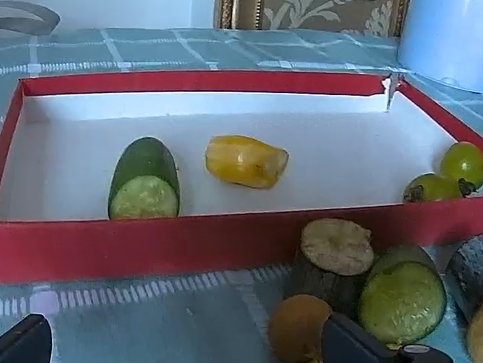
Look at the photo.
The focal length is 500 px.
**Ranking the yellow fruit at (245, 161) and the blue kettle at (457, 39) by distance from the camera, which comes out farther?**
the blue kettle

**Estimate the physical length of the yellow fruit at (245, 161) from the picture.**
approx. 4.8cm

**What's the yellow fruit at (245, 161)'s width?**
approx. 2.7cm

**How far does the camera sit from the red box at (44, 226)?**
approx. 19.2cm

